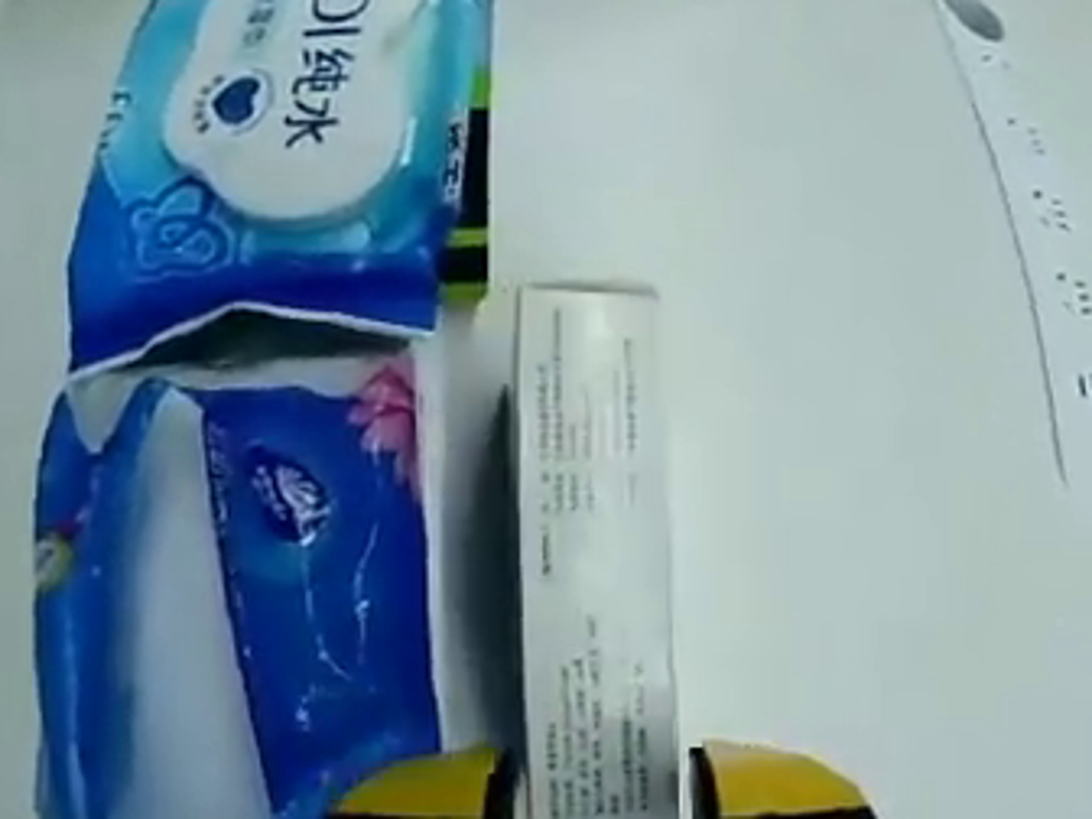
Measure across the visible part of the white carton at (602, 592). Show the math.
Actual size ~ 2.8 cm
Endpoints: (523, 595), (669, 590)
Apparent size = sqrt((669 - 523)**2 + (595 - 590)**2) = 146 px
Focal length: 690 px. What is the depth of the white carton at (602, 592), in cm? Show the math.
Depth = focal length * actual size / apparent size = 690 * 2.8 / 146 = 13.2 cm
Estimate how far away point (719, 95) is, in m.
0.222
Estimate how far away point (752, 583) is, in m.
0.188
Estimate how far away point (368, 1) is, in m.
0.160
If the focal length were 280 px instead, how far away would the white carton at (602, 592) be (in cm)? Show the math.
Depth = focal length * actual size / apparent size = 280 * 2.8 / 146 = 5.4 cm
